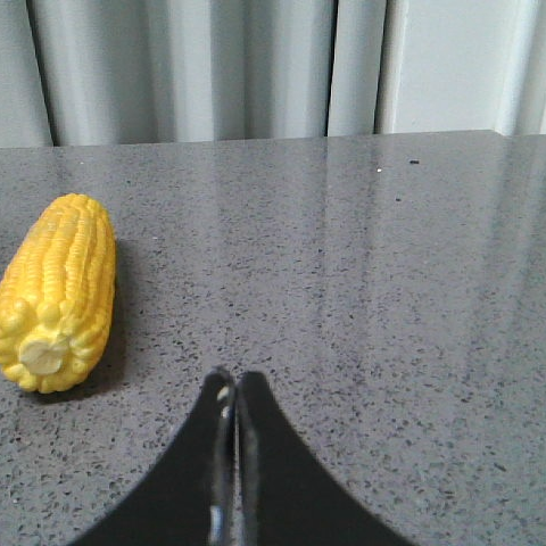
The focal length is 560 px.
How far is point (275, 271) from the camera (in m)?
0.339
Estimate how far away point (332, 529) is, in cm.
6.4
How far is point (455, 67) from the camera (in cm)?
60.0
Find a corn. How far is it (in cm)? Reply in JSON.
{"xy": [51, 304], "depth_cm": 22.0}
